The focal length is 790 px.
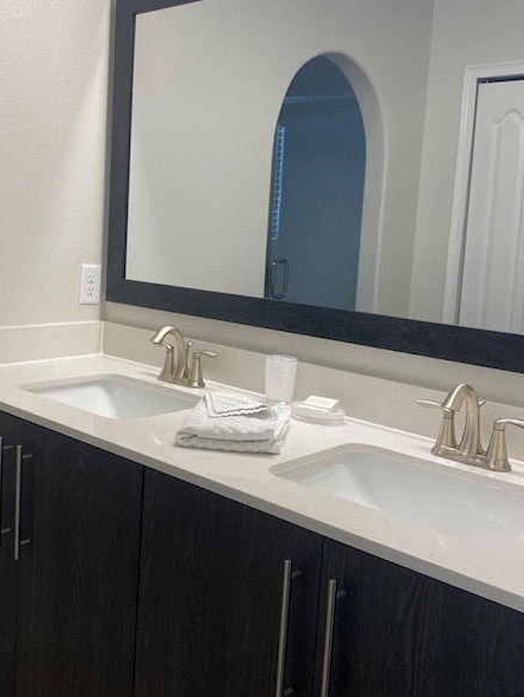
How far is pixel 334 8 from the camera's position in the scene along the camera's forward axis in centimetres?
181

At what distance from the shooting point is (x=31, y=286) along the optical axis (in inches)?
87.3

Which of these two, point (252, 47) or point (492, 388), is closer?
point (492, 388)

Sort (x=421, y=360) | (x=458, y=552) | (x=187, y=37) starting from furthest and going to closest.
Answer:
1. (x=187, y=37)
2. (x=421, y=360)
3. (x=458, y=552)

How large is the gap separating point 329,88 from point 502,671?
1.30m

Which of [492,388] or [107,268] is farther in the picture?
[107,268]

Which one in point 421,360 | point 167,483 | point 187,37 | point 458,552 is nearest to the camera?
point 458,552

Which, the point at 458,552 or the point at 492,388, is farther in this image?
the point at 492,388

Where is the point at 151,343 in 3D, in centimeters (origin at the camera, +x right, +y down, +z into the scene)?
(-29, -1, 208)

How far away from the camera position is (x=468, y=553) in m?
1.11

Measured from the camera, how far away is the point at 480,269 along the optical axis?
159 cm

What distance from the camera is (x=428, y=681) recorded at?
1.10 m

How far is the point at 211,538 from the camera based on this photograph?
1.37m

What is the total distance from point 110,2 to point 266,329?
1101mm

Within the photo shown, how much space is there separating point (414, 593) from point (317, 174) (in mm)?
1069

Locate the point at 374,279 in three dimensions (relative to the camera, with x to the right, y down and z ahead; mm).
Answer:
(249, -154, 1761)

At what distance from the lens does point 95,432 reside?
157cm

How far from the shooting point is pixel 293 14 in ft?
6.18

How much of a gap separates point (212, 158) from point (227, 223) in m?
0.19

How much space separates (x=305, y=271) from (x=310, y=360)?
0.22 metres

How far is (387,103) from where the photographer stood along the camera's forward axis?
1.72 meters

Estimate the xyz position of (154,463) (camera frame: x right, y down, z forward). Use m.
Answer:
(-0.20, 0.21, 1.45)

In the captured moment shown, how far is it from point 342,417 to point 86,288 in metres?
0.97
